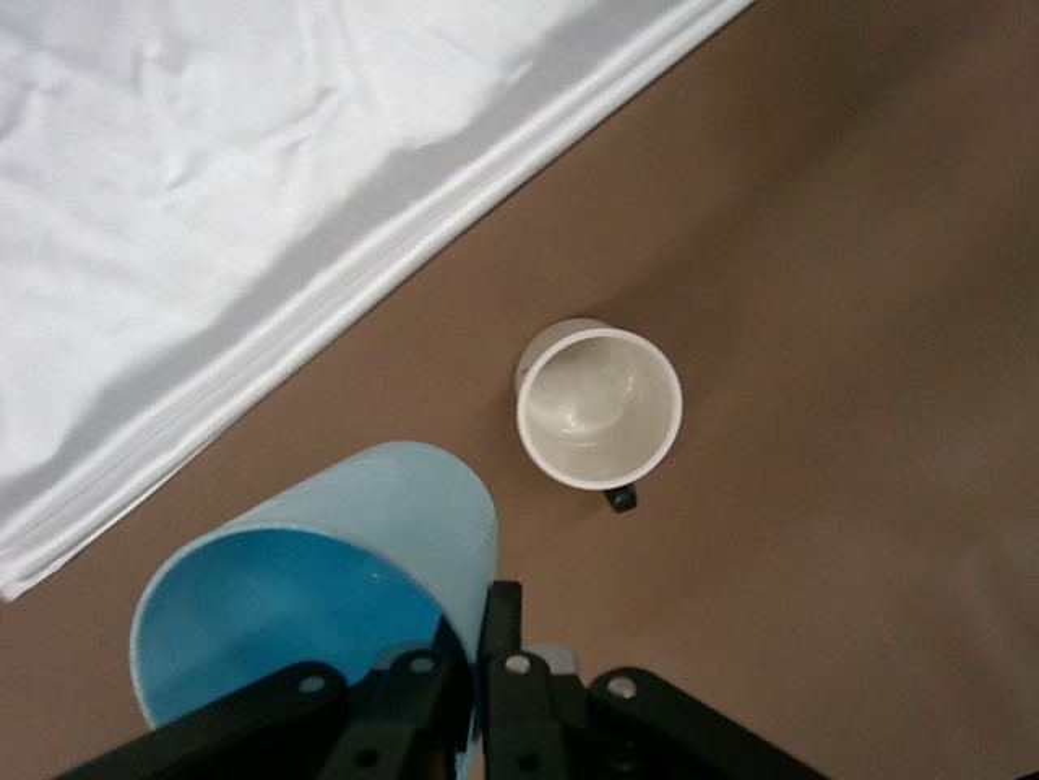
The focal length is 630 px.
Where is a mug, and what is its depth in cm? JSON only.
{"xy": [598, 407], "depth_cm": 44.5}
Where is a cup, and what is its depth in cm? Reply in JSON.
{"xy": [325, 592], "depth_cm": 19.3}
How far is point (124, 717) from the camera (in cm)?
47.8
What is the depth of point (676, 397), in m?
0.35
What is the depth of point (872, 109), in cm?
41.1
